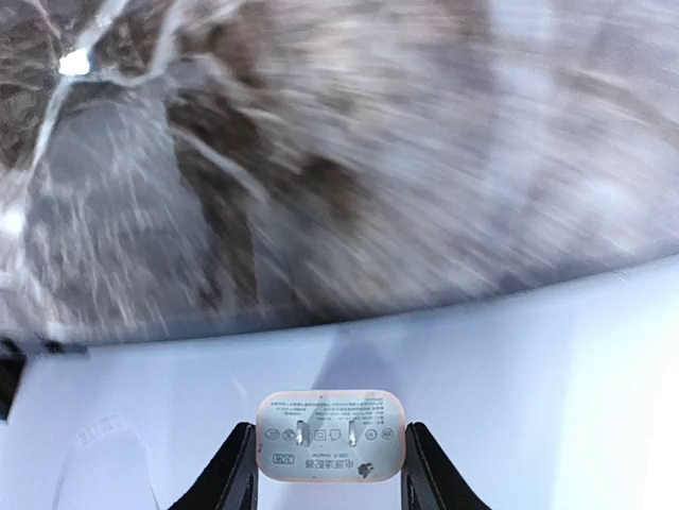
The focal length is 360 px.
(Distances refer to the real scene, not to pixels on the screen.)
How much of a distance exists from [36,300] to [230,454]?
0.245 feet

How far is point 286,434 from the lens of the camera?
9.3cm

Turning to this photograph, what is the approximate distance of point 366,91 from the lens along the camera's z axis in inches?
2.44

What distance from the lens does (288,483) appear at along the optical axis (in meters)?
0.128

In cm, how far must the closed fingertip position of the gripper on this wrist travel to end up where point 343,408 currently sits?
1.0

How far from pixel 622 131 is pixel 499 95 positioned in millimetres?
45

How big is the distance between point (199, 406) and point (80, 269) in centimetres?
9.9

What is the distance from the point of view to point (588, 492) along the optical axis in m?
0.105

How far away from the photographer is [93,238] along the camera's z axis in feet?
0.245

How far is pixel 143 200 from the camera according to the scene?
0.231ft

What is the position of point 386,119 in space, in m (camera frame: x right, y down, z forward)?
(0.011, -0.026, 0.066)

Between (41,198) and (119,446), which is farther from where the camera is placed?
(119,446)

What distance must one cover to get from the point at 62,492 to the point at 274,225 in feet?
0.573

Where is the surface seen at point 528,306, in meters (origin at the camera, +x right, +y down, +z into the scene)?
(0.107, 0.027, 0.175)

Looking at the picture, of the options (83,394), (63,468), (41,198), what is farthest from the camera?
(83,394)

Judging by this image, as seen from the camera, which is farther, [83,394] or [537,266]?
[83,394]

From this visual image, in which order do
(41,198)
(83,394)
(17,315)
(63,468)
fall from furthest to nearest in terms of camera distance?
(83,394) > (63,468) > (17,315) > (41,198)

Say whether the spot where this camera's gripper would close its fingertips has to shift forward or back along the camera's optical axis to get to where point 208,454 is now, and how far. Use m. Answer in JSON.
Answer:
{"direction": "forward", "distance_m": 0.043}

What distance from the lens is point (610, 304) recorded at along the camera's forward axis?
0.167m

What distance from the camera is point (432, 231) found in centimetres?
8.8

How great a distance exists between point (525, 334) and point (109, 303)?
181 millimetres

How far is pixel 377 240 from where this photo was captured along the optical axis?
3.47 inches

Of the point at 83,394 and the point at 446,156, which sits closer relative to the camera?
the point at 446,156

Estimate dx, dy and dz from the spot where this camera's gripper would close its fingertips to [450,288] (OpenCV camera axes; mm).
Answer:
(36, -42, 12)

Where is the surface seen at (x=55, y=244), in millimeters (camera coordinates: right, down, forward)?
(-69, -3, 74)

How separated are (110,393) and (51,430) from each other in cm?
4.6

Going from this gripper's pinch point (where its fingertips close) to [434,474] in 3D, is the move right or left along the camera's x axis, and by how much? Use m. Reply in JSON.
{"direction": "right", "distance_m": 0.022}
